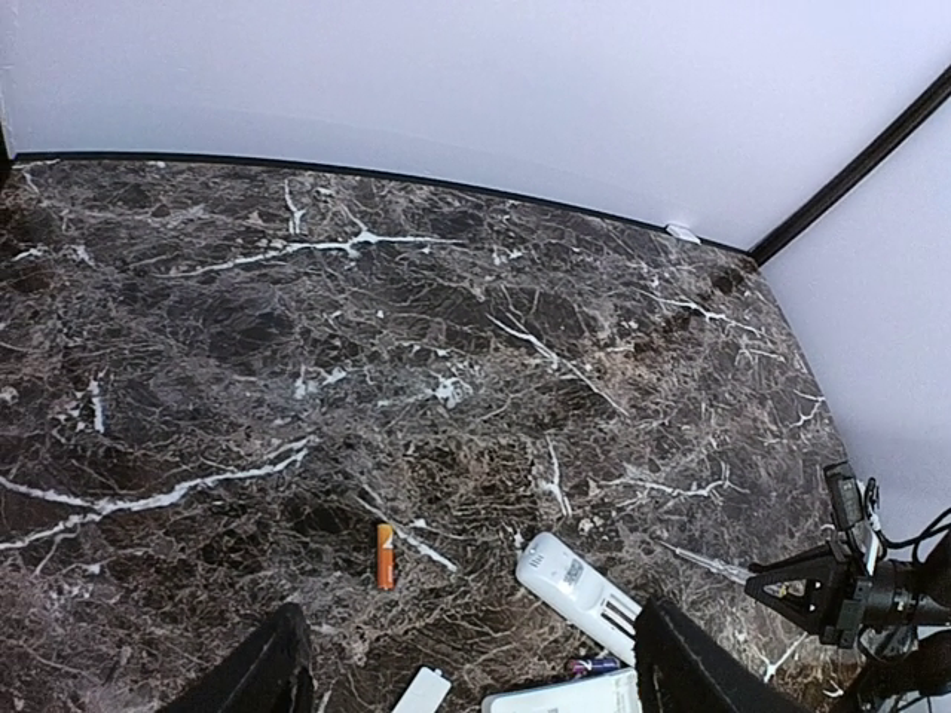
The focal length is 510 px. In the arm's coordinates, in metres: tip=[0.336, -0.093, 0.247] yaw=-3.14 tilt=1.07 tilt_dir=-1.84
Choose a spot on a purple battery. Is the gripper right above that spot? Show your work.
Purple battery: at (583, 667)
Spot straight below the gripper: (305, 642)
Error right in the picture ≈ 0.199 m
Error up in the picture ≈ -0.016 m
Picture right, in the arm's axes = (cos(yaw), sin(yaw)) = (cos(-3.14), sin(-3.14)) = (-1.000, -0.002)
Picture up, in the arm's axes = (-sin(yaw), cos(yaw)) = (0.002, -1.000)
Move = error right × picture right + error up × picture up = 0.199 × (-1.000, -0.002) + (-0.016) × (0.002, -1.000) = (-0.199, 0.016) m
Target = tip + move = (0.336, -0.093) + (-0.199, 0.016) = (0.137, -0.077) m
Length of the move = √((-0.199)² + 0.016²) = 0.200 m
Lined up (within 0.02 m)? 0.200 ≥ 0.02, so no
